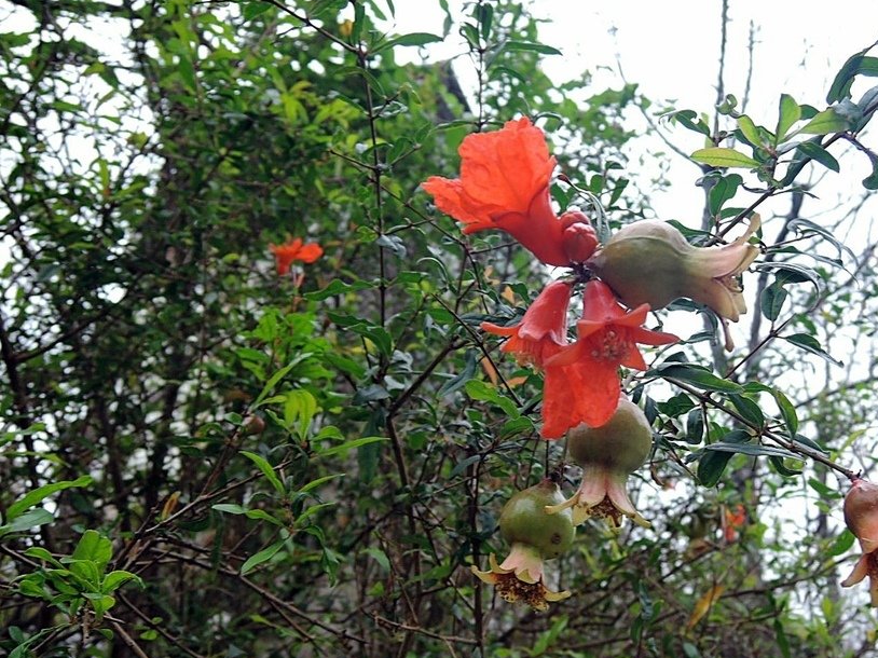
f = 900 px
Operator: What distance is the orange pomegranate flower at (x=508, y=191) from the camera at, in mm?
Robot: about 262 millimetres
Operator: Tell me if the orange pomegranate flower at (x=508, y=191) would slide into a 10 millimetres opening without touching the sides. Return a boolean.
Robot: false
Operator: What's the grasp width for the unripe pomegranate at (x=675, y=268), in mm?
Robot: about 22 millimetres
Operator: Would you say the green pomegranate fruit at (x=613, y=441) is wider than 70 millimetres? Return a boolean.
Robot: false
